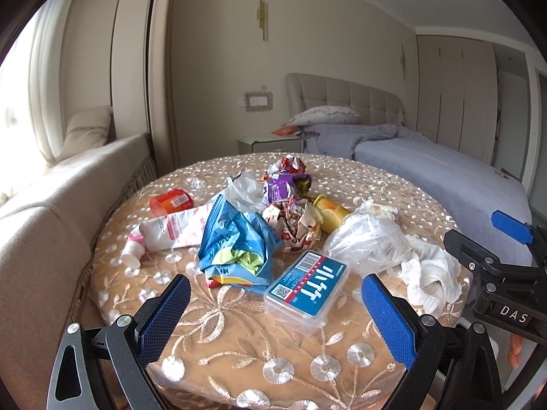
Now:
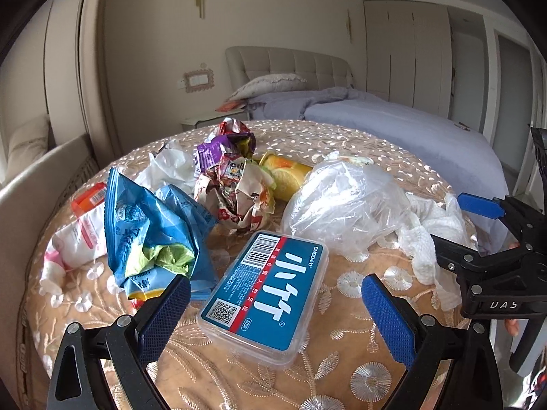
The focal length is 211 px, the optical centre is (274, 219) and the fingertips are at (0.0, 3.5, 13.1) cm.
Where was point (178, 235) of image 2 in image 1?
[256, 247]
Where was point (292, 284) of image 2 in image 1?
[324, 283]
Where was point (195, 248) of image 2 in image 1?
[265, 257]
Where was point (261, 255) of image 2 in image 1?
[308, 264]
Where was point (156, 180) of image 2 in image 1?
[231, 199]
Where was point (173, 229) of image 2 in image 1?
[254, 242]
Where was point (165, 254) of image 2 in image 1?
[244, 256]
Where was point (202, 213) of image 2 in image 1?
[274, 235]
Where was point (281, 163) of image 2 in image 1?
[328, 205]
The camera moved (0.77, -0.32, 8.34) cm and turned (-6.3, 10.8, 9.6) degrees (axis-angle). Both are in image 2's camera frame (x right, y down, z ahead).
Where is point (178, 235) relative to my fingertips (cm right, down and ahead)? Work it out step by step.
Same point in image 1: (256, 247)
Lens distortion: too large to triangulate
Depth: about 11.7 cm
Right of the camera: about -5.7 cm
Down from the camera: about 1.0 cm
From the fingertips = (right, down, depth) - fingertips = (-5.7, 1.0, 11.7) - (0.0, 3.5, 13.1) = (-5.7, -2.5, -1.4) cm
Between the fingers? no
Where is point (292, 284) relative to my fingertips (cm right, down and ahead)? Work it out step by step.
Same point in image 1: (324, 283)
Lens distortion: small
With the camera's turn undone = (324, 283) rotated by (6.3, -10.8, -9.6) degrees = (290, 252)
Disparity in y = 252 - 284 = -32 px
Pixels from centre = 252 - 219 = 33 px
Depth = (focal length * move down - pixels from centre * move ahead) / disparity = (211 * (-0.32) - 33 * 8.34) / (-32) = (-67.52 - 275.22) / (-32) = -342.74 / (-32) = 10.7 cm
Right of the camera = (x - centre x) * depth / focal length = (292 - 274) * 10.7 / 211 = 0.9 cm
Down from the camera = (y - centre y) * depth / focal length = (284 - 219) * 10.7 / 211 = 3.3 cm
From the fingertips = (right, down, depth) - fingertips = (0.9, 3.3, 10.7) - (0.0, 3.5, 13.1) = (0.9, -0.2, -2.4) cm
Between the fingers? yes
